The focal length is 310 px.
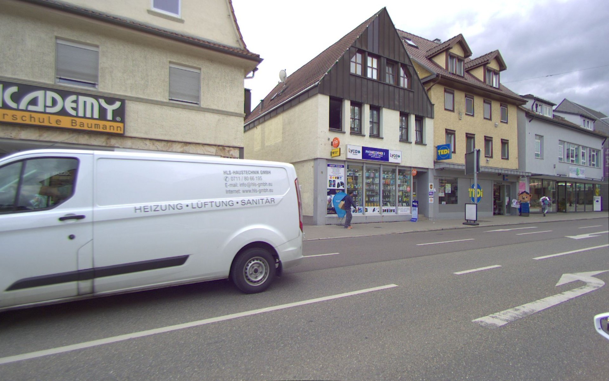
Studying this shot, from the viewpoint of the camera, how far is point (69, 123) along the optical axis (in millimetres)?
10204

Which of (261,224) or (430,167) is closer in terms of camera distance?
(261,224)

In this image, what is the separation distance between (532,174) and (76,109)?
31008 mm

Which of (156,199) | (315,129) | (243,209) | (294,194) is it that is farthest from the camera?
(315,129)

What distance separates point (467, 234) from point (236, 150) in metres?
9.79

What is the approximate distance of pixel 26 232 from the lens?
3.29 m

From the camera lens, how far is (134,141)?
1127cm

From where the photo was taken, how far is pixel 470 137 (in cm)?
2245

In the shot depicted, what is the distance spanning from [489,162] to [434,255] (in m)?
19.6

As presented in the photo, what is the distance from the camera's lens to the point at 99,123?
1061 cm

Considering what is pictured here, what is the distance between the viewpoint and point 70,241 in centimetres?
345

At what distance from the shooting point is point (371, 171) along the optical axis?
17.6 m

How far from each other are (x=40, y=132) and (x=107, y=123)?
1.87 metres

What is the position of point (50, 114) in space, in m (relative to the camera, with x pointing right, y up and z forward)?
(-8.20, 2.41, 9.98)

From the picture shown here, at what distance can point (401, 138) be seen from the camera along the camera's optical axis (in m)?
18.5

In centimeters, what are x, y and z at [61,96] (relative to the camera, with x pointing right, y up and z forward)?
(-797, 299, 1012)

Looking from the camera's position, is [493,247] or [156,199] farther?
[493,247]

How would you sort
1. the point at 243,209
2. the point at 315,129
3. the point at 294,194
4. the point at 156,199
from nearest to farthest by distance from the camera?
the point at 156,199 → the point at 243,209 → the point at 294,194 → the point at 315,129

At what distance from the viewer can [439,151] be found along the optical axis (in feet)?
64.8

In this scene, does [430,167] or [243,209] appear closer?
[243,209]

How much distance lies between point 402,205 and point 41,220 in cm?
1768

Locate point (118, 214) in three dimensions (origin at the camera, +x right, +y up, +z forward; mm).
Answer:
(-2226, -247, 3698)

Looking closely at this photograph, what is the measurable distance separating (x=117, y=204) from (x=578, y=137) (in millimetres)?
41332
